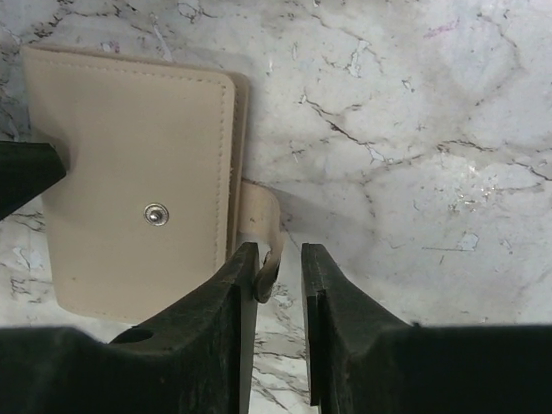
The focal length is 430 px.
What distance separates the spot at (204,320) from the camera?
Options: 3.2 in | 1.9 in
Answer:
3.2 in
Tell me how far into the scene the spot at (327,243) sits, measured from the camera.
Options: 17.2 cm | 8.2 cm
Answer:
17.2 cm
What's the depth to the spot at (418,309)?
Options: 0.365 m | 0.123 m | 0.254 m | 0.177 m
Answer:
0.177 m
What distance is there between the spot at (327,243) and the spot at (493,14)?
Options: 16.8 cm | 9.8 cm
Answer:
9.8 cm
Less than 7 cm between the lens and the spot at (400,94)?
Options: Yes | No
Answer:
No
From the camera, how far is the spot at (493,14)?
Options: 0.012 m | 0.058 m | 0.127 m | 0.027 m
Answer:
0.127 m
